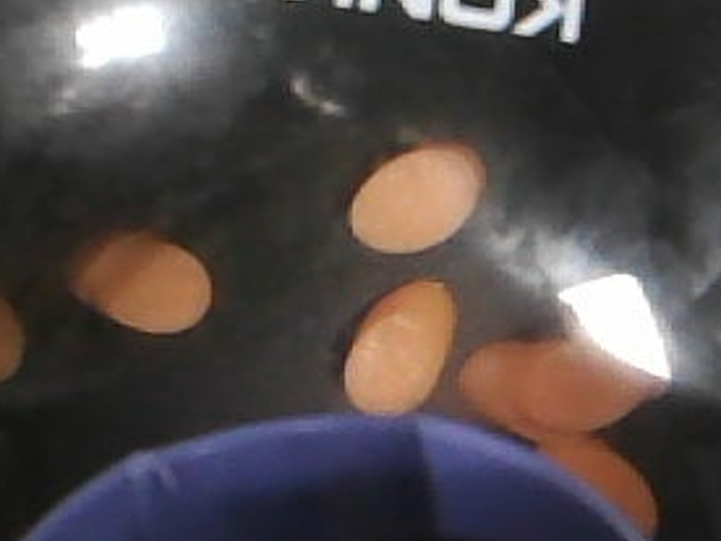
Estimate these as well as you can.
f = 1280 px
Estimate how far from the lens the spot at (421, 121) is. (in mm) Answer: Roughly 238 mm from the viewpoint.
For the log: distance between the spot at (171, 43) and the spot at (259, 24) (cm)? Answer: My estimate is 1.6 cm.
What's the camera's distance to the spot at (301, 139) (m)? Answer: Its depth is about 0.235 m.
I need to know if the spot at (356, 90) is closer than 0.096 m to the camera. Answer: No.
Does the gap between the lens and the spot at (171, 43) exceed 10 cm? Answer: Yes.
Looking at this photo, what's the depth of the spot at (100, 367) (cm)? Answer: Looks like 23.5 cm.
